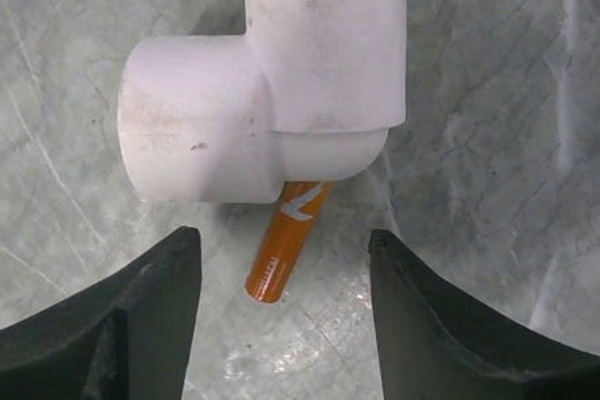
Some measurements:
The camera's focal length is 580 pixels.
jaw tip to the orange battery distance: 0.003 metres
